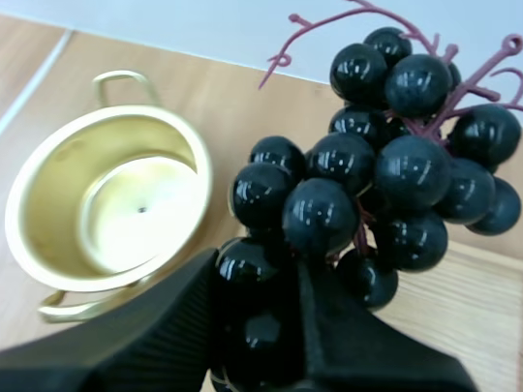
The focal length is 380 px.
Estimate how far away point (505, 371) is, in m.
0.289
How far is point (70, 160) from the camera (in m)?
0.339
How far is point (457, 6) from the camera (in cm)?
29.2
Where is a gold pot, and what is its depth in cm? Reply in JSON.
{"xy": [108, 197], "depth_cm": 37.0}
